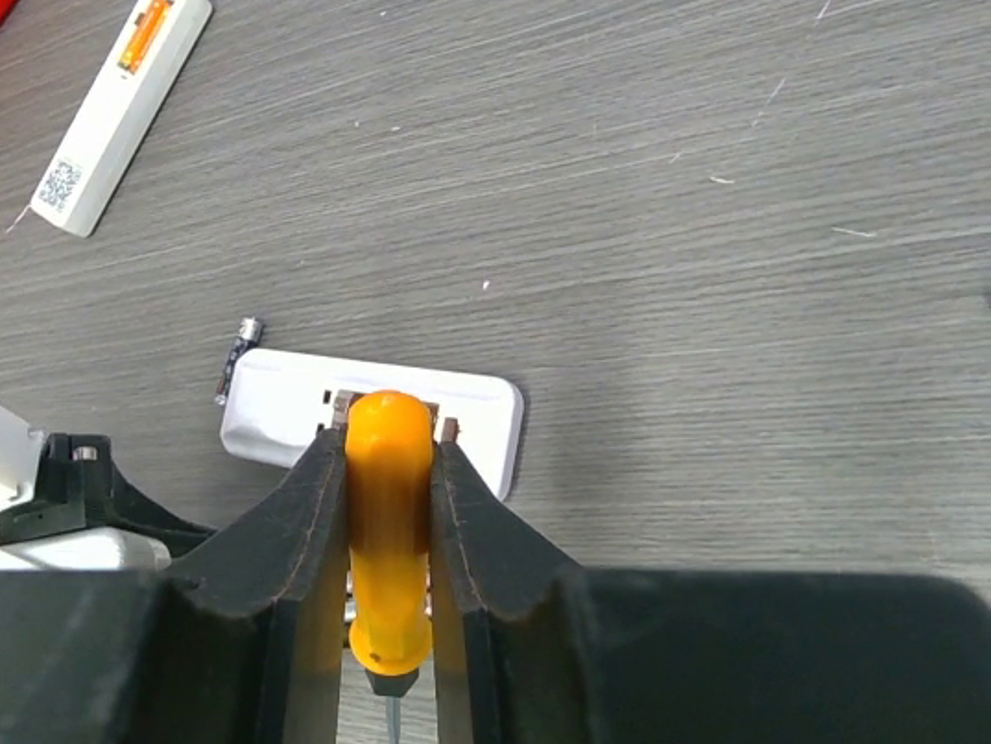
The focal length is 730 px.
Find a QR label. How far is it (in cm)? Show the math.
Location: (61, 180)
Endpoints: (48, 204), (71, 164)
Apparent size = √((71 - 48)² + (204 - 164)²) = 46 px
Actual size ≈ 2.5 cm
Distance from the camera = focal length × actual size / apparent size = 730 × 2.5 / 46 = 39.7 cm
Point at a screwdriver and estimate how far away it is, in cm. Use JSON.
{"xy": [390, 427], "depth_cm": 12.4}
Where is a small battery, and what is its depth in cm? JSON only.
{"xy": [250, 331], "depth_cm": 33.4}
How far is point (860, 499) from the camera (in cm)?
22.6
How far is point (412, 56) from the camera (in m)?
0.34
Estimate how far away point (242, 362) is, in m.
0.32
